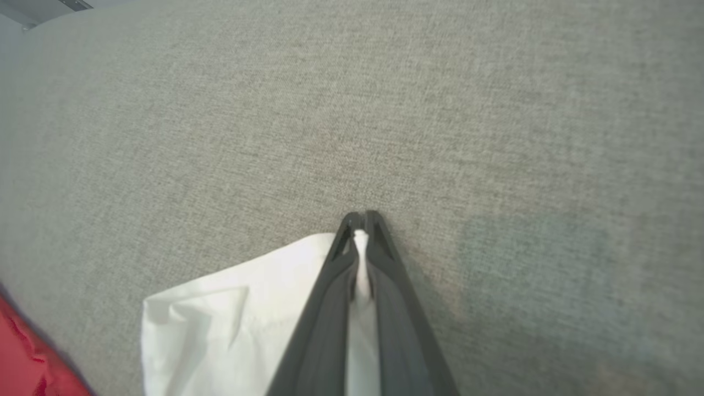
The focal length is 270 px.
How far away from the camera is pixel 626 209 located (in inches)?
2.90

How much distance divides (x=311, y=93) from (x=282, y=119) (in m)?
0.02

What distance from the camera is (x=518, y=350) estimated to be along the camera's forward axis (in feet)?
0.24

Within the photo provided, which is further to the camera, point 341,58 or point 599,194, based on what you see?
point 341,58

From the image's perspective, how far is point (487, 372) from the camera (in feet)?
0.24

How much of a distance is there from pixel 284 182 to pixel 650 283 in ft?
0.40

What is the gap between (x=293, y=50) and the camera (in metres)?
0.14

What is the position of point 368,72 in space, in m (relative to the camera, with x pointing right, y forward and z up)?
(0.008, 0.118, 0.056)

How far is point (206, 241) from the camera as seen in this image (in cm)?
11.8

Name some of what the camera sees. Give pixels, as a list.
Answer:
- white sleeve [220,324]

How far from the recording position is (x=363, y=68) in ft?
0.39

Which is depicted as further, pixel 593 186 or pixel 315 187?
pixel 315 187

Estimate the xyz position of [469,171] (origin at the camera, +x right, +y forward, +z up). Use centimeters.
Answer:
(4.0, 9.2, 0.9)

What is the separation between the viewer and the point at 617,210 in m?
0.07

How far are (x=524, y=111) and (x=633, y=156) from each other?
0.03m

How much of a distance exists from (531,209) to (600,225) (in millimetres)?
18

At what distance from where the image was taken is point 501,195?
86 mm

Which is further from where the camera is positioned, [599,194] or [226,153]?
[226,153]
